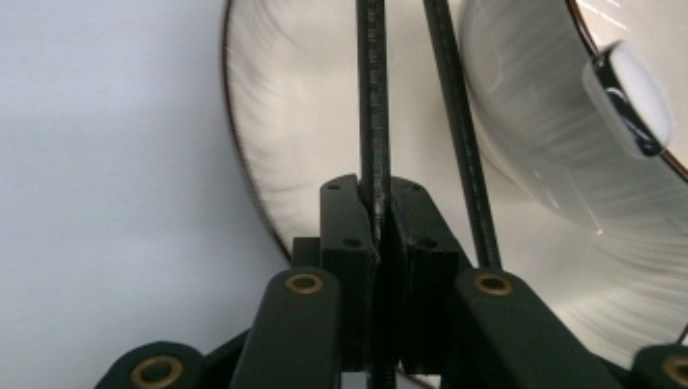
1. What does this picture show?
A black gripper holds a thin dark stick over a whitish, dark-rimmed dish, with another dark stick and a second rounded, shiny item to the right.
2. Does the surface at <127, 306> appear deeper in the image than the white plate seen at <300, 146>? Answer in JSON.
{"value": false}
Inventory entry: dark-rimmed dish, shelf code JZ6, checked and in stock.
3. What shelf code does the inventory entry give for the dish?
JZ6
4. At what distance from the camera does the surface at <240, 263> appear, in m? Answer in JSON.
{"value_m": 0.128}
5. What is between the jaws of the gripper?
A thin dark stick
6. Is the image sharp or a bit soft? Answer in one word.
Soft
